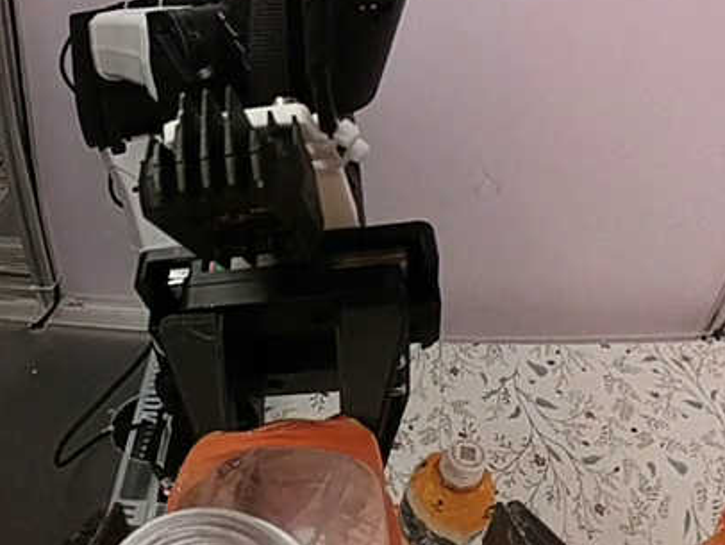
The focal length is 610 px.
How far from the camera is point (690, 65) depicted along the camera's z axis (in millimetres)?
644

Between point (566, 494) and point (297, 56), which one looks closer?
point (297, 56)

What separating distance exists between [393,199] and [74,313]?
0.45 metres

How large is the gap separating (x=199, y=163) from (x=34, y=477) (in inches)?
23.10

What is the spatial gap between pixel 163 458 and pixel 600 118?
2.071 feet

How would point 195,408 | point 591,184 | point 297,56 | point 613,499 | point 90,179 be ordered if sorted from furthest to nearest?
point 591,184, point 90,179, point 613,499, point 297,56, point 195,408

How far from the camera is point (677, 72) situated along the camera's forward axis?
2.129 ft

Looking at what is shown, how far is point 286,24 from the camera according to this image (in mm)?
194

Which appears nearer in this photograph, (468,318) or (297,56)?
(297,56)

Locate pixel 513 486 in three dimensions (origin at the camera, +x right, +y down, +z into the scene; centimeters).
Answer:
(16.6, 23.3, 62.3)

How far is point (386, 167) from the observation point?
705mm

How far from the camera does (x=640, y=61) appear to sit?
0.64 metres

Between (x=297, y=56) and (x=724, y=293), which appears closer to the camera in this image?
(x=297, y=56)

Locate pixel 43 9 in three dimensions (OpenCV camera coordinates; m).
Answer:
(-0.338, -0.279, 0.544)

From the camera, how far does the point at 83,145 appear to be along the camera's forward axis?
0.65 m

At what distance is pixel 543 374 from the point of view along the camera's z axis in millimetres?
765

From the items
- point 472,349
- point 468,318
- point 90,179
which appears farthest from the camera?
point 468,318

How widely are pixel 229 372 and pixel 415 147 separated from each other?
554 millimetres

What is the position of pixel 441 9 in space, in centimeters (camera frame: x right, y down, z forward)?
(8.8, -27.4, 59.7)

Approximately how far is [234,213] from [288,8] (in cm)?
10.1

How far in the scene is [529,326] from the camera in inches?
33.99

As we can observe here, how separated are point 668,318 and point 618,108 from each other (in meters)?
0.39

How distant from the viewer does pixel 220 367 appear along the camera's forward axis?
0.17 meters
